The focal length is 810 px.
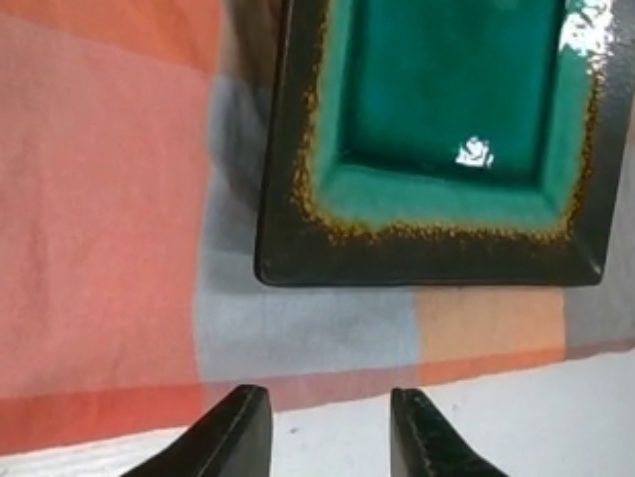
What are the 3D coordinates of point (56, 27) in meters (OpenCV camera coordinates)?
(-0.071, -0.057, 0.229)

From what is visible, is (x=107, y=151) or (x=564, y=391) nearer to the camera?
(x=107, y=151)

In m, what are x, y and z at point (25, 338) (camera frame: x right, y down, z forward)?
(-0.084, 0.029, 0.234)

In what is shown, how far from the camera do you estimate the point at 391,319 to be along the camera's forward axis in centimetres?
32.4

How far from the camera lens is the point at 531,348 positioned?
0.378 metres

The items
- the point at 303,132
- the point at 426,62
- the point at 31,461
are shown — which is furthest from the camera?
the point at 426,62

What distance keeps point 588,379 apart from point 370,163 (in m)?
0.214

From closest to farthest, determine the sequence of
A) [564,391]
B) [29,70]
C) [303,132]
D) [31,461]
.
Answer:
[29,70], [31,461], [303,132], [564,391]

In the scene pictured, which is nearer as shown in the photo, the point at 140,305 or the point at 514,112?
the point at 140,305

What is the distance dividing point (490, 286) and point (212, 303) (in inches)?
5.23

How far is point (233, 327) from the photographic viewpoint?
281mm

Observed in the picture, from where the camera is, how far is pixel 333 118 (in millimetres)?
289

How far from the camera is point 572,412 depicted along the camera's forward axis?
43.0cm

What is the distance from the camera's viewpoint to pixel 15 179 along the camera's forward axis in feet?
0.749

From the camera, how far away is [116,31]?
24.1 cm

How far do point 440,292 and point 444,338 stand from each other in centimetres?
2.0

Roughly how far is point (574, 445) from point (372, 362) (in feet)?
0.598

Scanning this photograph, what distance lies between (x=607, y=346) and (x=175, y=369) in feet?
0.832

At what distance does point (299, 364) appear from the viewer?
299 millimetres

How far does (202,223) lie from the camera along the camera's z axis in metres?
0.270

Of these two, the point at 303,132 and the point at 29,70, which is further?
the point at 303,132

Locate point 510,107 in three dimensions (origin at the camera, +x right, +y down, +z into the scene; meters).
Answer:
(0.084, -0.056, 0.352)

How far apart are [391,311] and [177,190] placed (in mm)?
107
